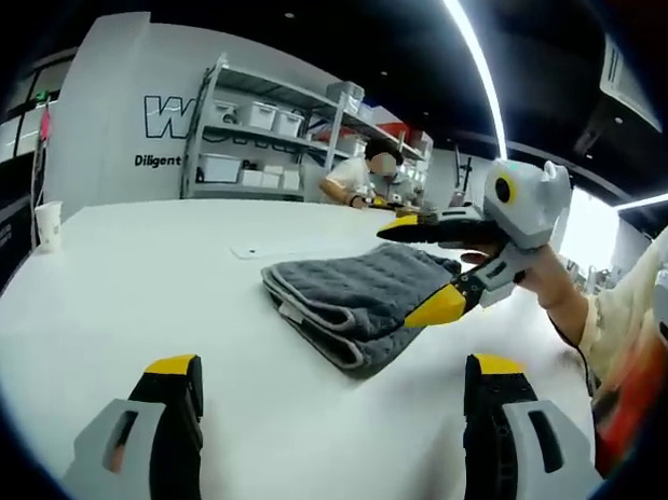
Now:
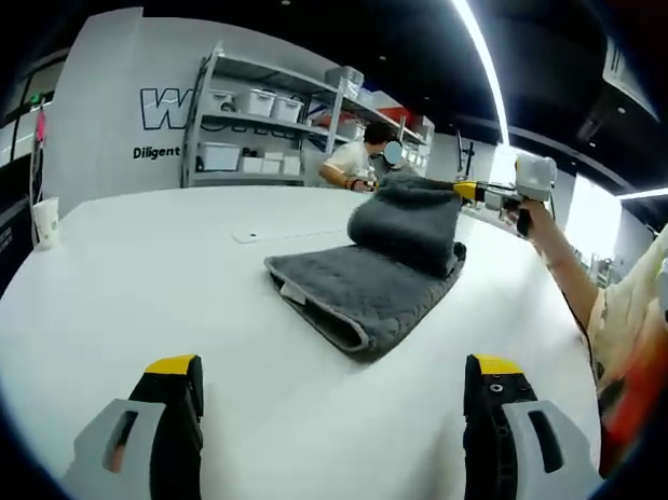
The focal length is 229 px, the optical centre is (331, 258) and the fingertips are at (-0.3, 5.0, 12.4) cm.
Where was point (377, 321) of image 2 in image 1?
[372, 340]
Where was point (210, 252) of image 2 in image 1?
[210, 266]
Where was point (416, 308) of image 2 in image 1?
[410, 327]
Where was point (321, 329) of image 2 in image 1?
[318, 346]
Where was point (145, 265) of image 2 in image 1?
[145, 276]
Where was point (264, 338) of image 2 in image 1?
[263, 353]
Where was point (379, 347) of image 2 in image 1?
[373, 364]
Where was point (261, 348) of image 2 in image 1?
[259, 362]
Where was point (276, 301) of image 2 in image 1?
[275, 317]
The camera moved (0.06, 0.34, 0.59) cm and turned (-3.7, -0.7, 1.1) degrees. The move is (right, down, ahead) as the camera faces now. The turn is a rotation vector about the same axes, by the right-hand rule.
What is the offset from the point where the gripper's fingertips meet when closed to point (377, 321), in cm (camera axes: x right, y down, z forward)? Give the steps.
Same point in image 1: (372, 340)
Lens distortion: small
With the camera's turn undone = (372, 340) rotated by (3.7, 0.7, -1.1) degrees = (375, 323)
Parallax in x = 375 - 377 = -2 px, too small to triangulate
Depth ≈ 19.1 cm
Right of the camera ≈ 4.0 cm
Down from the camera ≈ 5.5 cm
From the fingertips = (right, down, depth) - fingertips = (4.0, 5.5, 19.1) - (-0.3, 5.0, 12.4) = (4.3, 0.5, 6.7) cm
Between the fingers? no
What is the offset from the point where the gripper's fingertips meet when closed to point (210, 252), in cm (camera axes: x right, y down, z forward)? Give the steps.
Same point in image 1: (210, 266)
Lens distortion: small
With the camera's turn undone = (210, 266) rotated by (3.7, 0.7, -1.1) degrees = (214, 253)
Parallax in x = 214 - 210 = 4 px, too small to triangulate
Depth ≈ 28.7 cm
Right of the camera ≈ -16.8 cm
Down from the camera ≈ -0.8 cm
From the fingertips = (right, down, depth) - fingertips = (-16.8, -0.8, 28.7) - (-0.3, 5.0, 12.4) = (-16.5, -5.8, 16.3) cm
Between the fingers? no
